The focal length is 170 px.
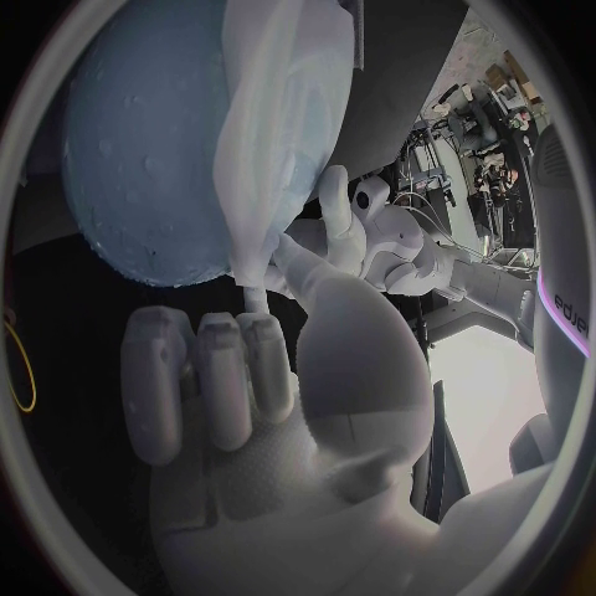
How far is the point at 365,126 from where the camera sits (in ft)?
0.859

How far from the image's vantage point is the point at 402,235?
18.7 centimetres

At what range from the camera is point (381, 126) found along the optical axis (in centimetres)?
26.9

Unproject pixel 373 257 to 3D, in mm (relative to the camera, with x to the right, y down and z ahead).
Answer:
(107, -43, 208)

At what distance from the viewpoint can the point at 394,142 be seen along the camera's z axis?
0.342 meters

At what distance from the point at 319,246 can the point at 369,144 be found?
1.084 feet

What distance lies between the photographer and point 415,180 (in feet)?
3.107

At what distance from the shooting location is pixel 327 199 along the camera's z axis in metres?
0.111

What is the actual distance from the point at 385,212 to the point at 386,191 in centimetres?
2.3

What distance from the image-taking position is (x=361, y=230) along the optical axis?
0.167m

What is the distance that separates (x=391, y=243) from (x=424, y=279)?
10.0 cm

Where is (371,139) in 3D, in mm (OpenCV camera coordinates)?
(193, -311, 315)

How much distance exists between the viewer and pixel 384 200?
19.0 centimetres

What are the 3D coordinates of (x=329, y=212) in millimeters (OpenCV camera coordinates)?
(28, -53, 123)

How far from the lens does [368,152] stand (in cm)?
37.0
